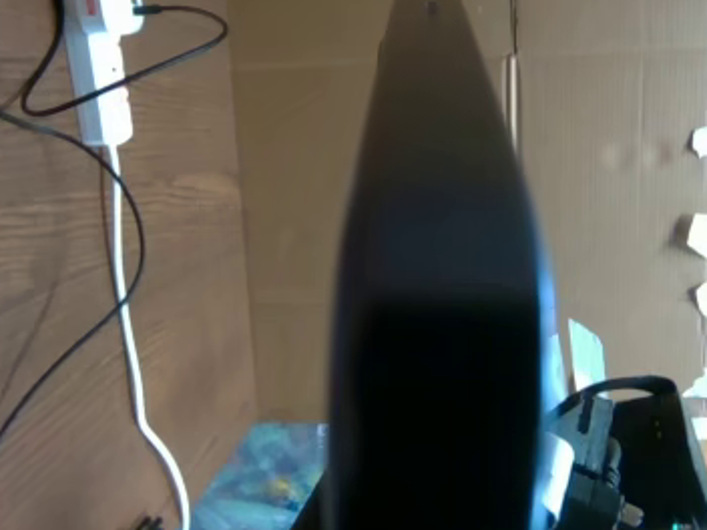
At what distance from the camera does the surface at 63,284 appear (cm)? 60.4 centimetres
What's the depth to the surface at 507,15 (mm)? 965 millimetres
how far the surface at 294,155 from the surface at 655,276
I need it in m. 0.608 metres
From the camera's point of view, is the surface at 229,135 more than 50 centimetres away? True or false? true
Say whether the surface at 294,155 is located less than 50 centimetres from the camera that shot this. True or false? false
